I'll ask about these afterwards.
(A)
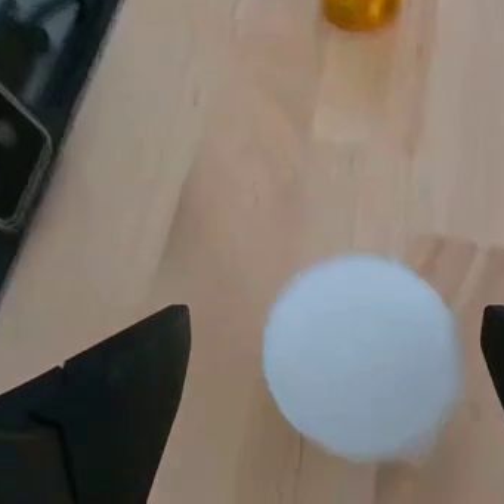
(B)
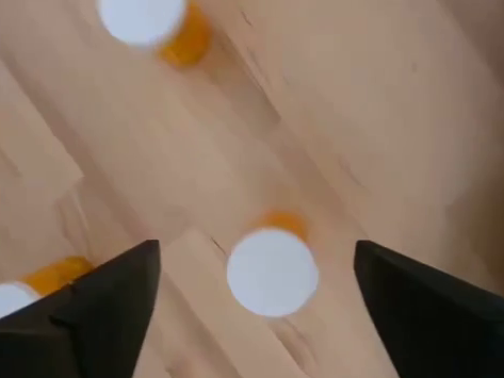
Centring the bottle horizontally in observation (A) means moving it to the left.
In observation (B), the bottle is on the left.
